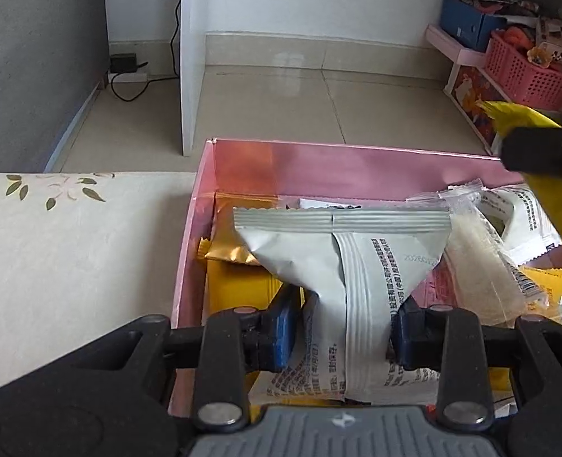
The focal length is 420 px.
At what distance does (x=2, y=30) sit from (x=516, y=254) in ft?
2.07

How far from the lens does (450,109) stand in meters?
1.05

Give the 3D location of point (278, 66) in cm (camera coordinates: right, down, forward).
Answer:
(-1.6, -44.4, 109.5)

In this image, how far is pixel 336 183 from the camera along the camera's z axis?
0.28 meters

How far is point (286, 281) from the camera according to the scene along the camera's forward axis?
13.0 centimetres

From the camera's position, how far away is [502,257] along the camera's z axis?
189 millimetres

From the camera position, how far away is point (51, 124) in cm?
65.2

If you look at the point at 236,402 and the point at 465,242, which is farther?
the point at 465,242

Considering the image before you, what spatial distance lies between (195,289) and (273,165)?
10.7 centimetres

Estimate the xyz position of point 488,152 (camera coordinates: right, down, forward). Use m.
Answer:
(0.496, -0.179, 0.906)

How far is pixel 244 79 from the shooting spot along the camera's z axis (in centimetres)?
103.6

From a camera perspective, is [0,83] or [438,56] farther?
[438,56]

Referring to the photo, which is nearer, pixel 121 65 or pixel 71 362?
pixel 71 362

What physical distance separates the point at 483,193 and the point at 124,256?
0.749ft

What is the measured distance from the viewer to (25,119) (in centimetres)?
55.2

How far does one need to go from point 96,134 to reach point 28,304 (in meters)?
0.68

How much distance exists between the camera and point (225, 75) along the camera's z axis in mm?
1042

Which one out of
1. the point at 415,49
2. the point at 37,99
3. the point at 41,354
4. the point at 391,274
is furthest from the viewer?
the point at 415,49

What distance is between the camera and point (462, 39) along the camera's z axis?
924mm

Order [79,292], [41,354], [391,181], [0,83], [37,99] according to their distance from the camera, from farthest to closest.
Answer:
1. [37,99]
2. [0,83]
3. [391,181]
4. [79,292]
5. [41,354]

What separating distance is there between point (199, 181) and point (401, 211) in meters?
0.13

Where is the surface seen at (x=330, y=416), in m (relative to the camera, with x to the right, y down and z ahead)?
(0.007, 0.030, 0.063)

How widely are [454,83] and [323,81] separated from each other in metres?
0.38
